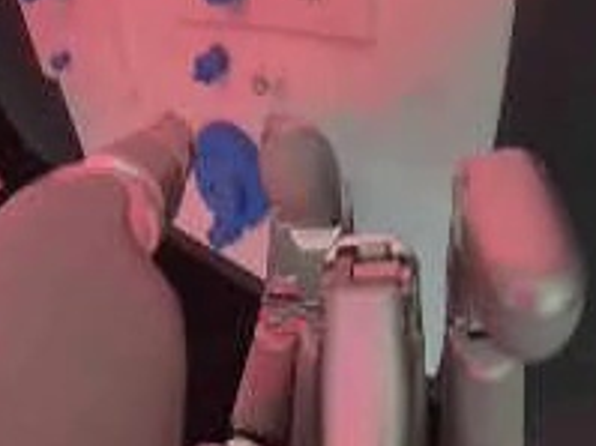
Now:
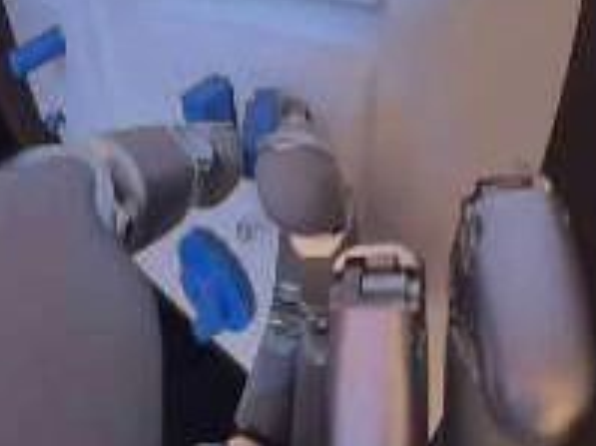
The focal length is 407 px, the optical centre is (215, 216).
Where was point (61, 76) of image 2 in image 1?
[65, 12]
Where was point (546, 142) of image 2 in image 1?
out of view
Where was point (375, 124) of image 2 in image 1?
out of view
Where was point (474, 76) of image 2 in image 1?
out of view
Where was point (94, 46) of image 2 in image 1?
out of view
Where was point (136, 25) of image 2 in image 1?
out of view
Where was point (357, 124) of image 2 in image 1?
out of view
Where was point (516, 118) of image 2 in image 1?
out of view
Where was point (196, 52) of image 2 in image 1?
out of view
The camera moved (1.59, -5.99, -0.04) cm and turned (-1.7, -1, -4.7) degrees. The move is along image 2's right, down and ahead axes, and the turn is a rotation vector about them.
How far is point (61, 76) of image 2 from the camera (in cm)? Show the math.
In image 1: (65, 12)
Lens distortion: too large to triangulate
Depth by eye ≈ 28.6 cm
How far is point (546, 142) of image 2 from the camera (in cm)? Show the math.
In image 1: out of view, so can't triangulate
Depth by eye ≈ 8.6 cm
